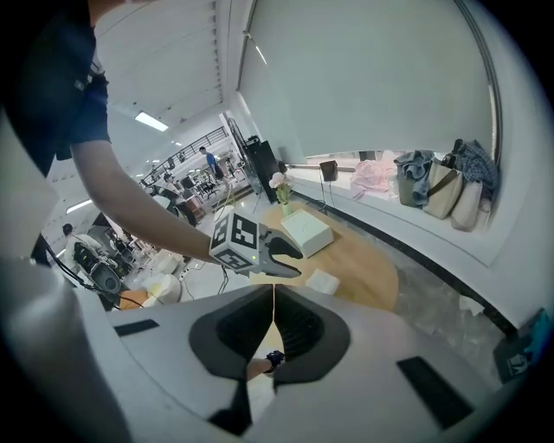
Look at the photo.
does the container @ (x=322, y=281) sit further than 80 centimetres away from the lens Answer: No.
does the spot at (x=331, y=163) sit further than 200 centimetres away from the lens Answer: No.
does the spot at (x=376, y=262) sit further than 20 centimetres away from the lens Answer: Yes.
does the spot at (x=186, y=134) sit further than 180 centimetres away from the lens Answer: Yes.
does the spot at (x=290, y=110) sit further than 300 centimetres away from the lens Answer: No.
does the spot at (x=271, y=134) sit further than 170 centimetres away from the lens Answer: Yes.
